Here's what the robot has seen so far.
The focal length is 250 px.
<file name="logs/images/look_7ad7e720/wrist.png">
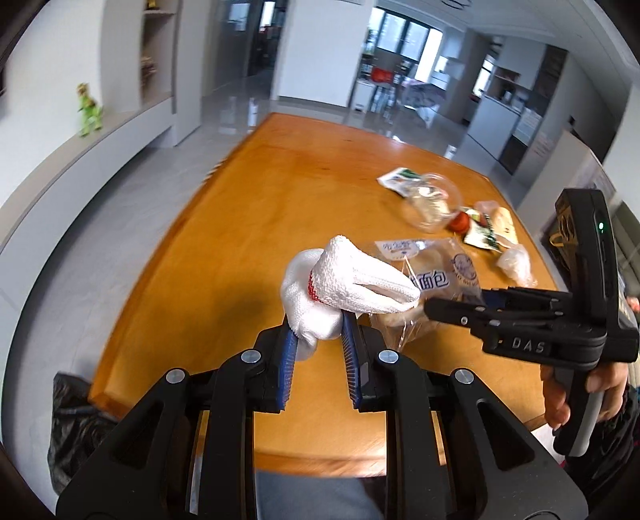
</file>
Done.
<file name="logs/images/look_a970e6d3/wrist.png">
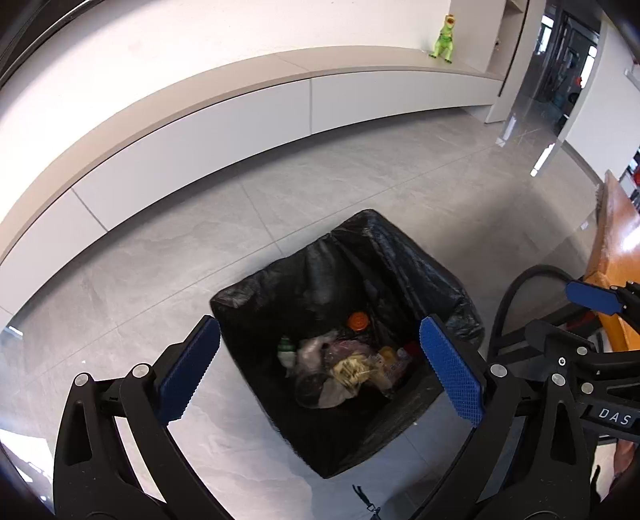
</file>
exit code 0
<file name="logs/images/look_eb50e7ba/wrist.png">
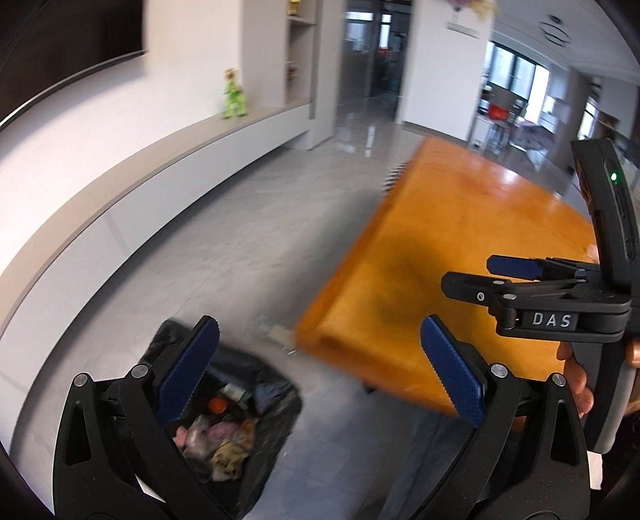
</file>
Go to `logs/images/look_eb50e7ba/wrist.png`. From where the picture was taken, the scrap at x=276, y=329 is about 0.658 meters away.
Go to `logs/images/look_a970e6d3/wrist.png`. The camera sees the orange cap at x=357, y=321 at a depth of 0.520 meters.
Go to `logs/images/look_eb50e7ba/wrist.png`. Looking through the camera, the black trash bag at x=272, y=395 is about 0.370 meters away.
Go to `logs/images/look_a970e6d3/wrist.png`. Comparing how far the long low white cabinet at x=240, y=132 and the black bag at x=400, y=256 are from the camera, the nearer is the black bag.
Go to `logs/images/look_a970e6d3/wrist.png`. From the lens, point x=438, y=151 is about 0.908 meters away.
